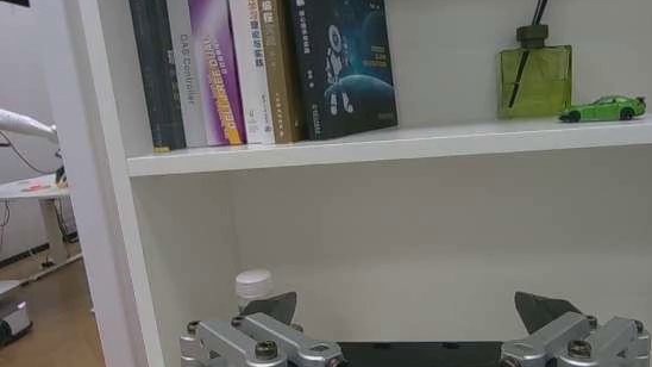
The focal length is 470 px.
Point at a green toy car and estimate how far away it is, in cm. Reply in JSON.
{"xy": [605, 110], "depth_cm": 46.3}
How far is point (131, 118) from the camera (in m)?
0.472
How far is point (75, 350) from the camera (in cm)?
234.9
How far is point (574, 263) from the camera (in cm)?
69.2
